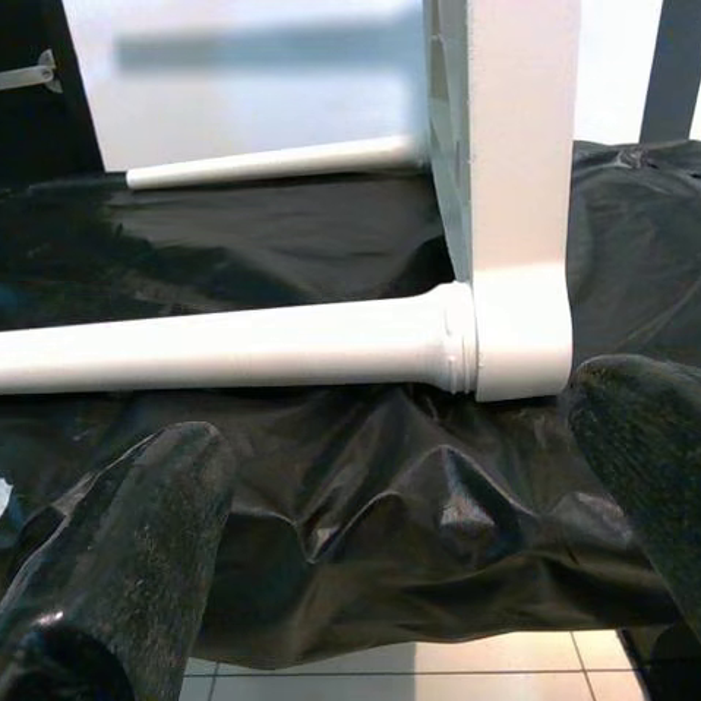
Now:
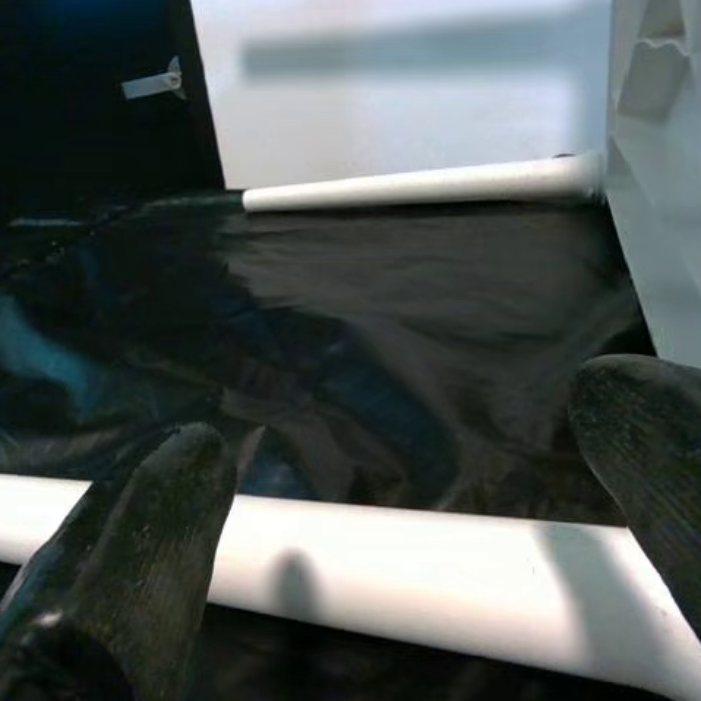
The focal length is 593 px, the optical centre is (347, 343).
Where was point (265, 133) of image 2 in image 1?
[142, 122]
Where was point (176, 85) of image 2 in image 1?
[48, 78]
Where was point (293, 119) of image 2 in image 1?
[168, 108]
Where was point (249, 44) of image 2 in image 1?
[123, 41]
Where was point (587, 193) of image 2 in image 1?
[418, 164]
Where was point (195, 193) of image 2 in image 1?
[78, 176]
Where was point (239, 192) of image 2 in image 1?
[121, 173]
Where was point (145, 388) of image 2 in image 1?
[68, 300]
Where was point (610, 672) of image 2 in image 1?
[391, 360]
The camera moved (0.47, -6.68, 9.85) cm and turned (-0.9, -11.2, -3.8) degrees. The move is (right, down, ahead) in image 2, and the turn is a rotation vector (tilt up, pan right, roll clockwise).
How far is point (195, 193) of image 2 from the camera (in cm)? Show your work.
Match in image 1: (78, 176)
Lens distortion: small
Corrected for the turn = (78, 176) rotated by (0.9, 11.2, 3.8) degrees = (218, 164)
Parallax in y = 164 - 193 = -29 px
Pixels from centre = 164 - 343 = -179 px
Depth = (focal length · move down - pixels from centre · move ahead) / parallax = (593 · (-6.68) - (-179) · 9.85) / (-29) = (-3961.24 - (-1763.15)) / (-29) = -2198.09 / (-29) = 75.8 cm
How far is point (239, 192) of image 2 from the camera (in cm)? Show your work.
Match in image 1: (121, 173)
Lens distortion: small
Corrected for the turn = (121, 173) rotated by (0.9, 11.2, 3.8) degrees = (257, 162)
Parallax in y = 162 - 192 = -30 px
Pixels from centre = 162 - 343 = -181 px
Depth = (focal length · move down - pixels from centre · move ahead) / parallax = (593 · (-6.68) - (-181) · 9.85) / (-30) = (-3961.24 - (-1782.85)) / (-30) = -2178.39 / (-30) = 72.6 cm
